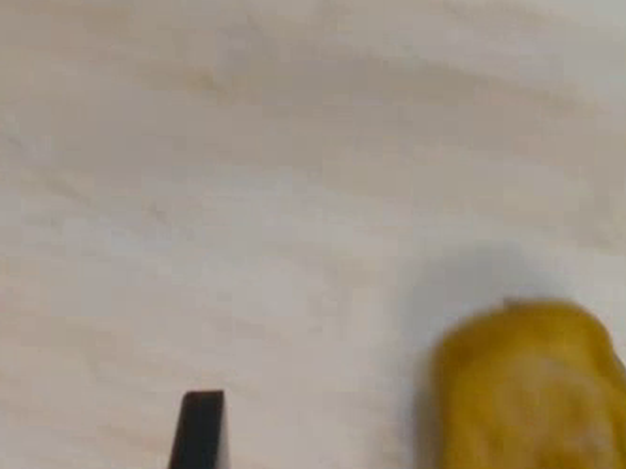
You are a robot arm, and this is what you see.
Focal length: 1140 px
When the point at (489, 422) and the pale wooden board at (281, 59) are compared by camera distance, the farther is the pale wooden board at (281, 59).
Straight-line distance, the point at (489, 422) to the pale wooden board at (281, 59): 5.7 inches.
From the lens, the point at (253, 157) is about 14.6 inches away.
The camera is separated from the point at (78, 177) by 14.8 inches.
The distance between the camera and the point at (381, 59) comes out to 14.8 inches.
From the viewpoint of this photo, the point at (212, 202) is 14.6 inches away.
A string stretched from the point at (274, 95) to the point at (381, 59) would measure 1.5 inches.
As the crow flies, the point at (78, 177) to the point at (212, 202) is 1.8 inches.
